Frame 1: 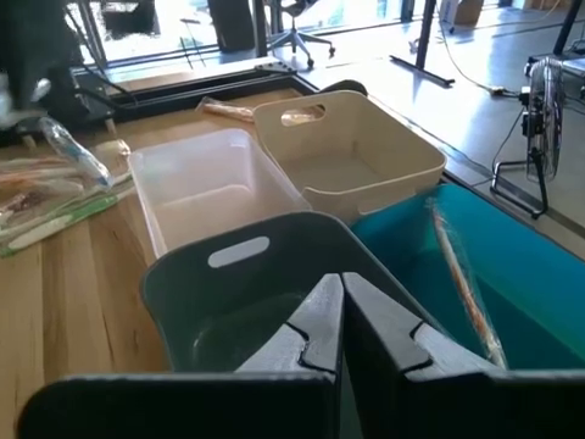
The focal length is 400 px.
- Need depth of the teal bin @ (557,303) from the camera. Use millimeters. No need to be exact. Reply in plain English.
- Roughly 284 mm.
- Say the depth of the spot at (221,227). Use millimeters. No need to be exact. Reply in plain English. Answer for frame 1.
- It's 411 mm away.
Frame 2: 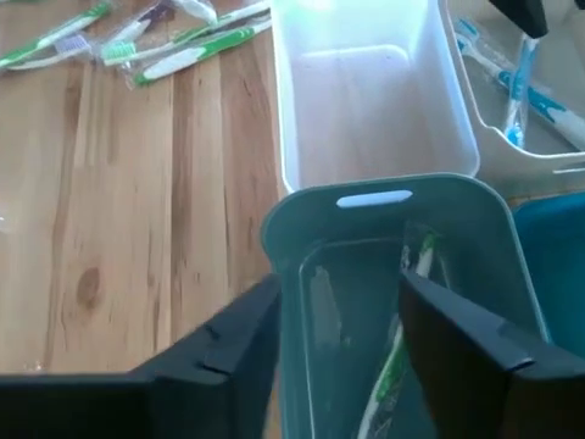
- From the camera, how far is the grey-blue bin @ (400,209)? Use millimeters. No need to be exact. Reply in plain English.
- That's 262 mm.
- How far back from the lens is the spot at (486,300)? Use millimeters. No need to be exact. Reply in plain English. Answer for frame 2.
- It's roughly 243 mm from the lens.
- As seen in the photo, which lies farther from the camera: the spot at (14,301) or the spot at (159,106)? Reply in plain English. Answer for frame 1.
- The spot at (159,106) sits farther back.
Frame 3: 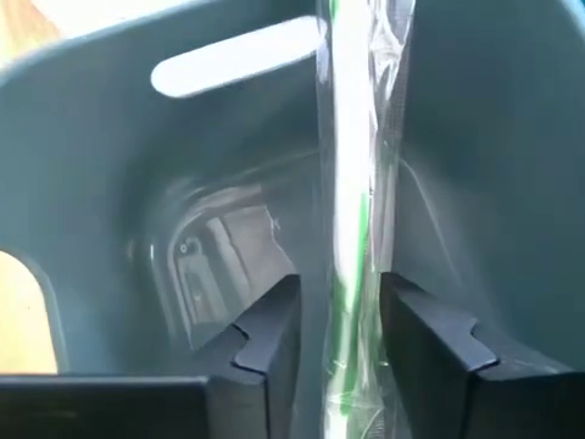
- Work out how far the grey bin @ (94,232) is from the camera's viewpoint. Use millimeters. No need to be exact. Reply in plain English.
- Approximately 122 mm.
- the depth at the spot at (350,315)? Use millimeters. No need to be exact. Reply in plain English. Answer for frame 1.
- Roughly 87 mm.
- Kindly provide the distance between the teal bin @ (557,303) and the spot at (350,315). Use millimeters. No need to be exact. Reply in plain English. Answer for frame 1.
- Roughly 274 mm in a straight line.
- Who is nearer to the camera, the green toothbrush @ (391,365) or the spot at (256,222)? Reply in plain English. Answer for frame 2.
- The green toothbrush @ (391,365), it seems.
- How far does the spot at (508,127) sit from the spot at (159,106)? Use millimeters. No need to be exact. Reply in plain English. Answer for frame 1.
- 2317 mm or so.
